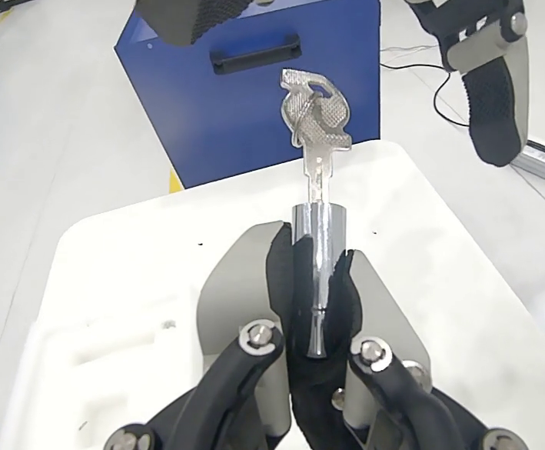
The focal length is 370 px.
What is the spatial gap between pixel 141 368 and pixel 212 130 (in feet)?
1.405

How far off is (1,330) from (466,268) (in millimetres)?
1528

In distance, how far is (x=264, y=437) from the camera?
0.284 ft

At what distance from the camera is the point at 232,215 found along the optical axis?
599 millimetres

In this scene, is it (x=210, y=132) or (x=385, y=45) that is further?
(x=385, y=45)

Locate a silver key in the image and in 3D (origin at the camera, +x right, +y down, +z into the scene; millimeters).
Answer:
(315, 115), at (16, -41, 139)

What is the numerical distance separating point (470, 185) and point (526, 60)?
55.35 inches

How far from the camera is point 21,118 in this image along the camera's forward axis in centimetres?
259.8

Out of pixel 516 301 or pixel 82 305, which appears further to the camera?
pixel 82 305

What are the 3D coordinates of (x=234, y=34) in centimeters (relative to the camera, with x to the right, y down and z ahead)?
(-5.7, -28.7, 58.6)

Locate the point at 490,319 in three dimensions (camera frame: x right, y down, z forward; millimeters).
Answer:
(242, 104, 375)

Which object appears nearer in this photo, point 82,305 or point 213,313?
point 213,313

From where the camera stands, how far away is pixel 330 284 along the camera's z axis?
112mm

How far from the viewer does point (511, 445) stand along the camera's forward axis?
2.44 inches

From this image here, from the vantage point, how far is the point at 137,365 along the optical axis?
1.327 ft

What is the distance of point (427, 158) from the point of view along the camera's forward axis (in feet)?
5.015

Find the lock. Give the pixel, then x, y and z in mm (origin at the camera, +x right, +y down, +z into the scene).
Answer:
[320,261], at (15, 12, 116)

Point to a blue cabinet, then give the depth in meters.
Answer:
[254,77], 0.623 meters

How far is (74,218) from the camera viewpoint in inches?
67.18

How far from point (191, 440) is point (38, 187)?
220.5cm
